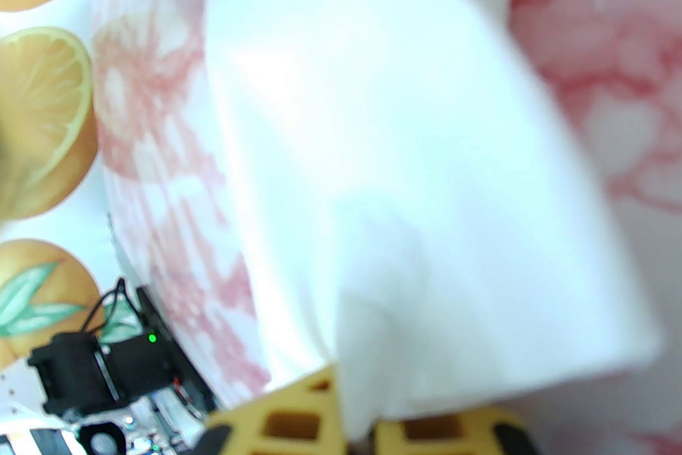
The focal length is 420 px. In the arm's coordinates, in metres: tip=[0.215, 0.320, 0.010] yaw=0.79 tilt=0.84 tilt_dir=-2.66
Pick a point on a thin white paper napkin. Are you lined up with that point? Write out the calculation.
Thin white paper napkin: at (432, 246)
Going straight down, the gripper lands at: (403, 368)
Offset right in the picture ≈ 0.017 m
Offset up in the picture ≈ 0.042 m
Picture right, in the arm's axes = (cos(yaw), sin(yaw)) = (cos(0.79), sin(0.79)) = (0.704, 0.710)
Picture up, in the arm's axes = (-sin(yaw), cos(yaw)) = (-0.710, 0.704)
Move = offset right × picture right + offset up × picture up = 0.017 × (0.704, 0.710) + 0.042 × (-0.710, 0.704) = (-0.018, 0.042) m
Goal = tip + move = (0.215, 0.320) + (-0.018, 0.042) = (0.197, 0.362) m
Length of the move = √((-0.018)² + 0.042²) = 0.046 m
Lined up (within 0.02 m)? 0.046 ≥ 0.02, so no
